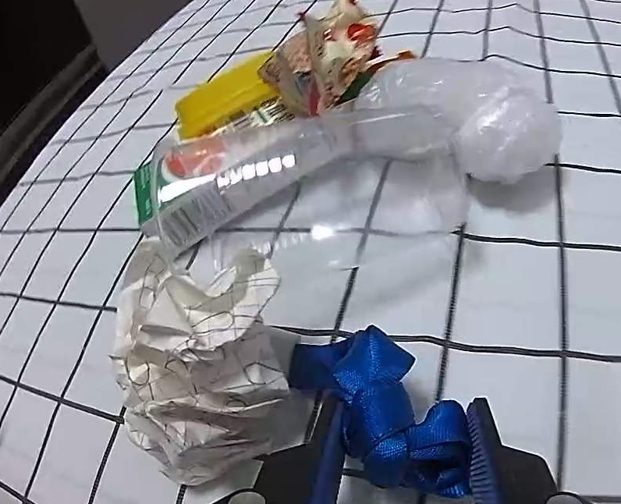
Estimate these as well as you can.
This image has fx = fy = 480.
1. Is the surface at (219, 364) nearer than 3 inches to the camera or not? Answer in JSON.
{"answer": false}
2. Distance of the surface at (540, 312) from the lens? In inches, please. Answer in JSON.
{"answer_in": 5.8}
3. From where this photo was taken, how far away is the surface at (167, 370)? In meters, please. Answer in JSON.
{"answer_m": 0.118}
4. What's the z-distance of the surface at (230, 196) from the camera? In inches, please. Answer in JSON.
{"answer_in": 8.1}
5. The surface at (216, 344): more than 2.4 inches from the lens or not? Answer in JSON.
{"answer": true}
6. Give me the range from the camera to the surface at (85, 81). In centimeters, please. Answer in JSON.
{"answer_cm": 75.8}
